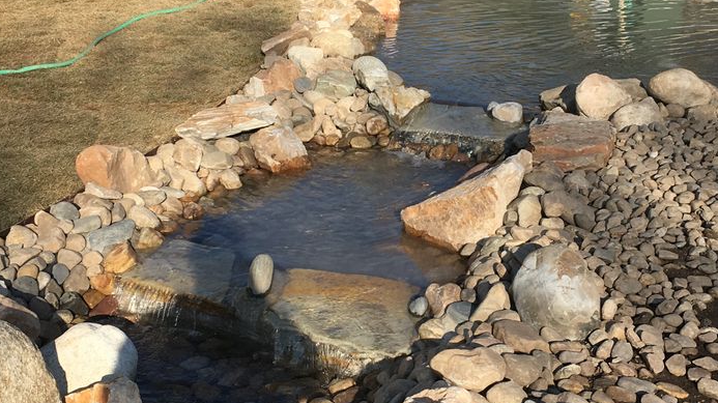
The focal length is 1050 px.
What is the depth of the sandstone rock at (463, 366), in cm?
415.2
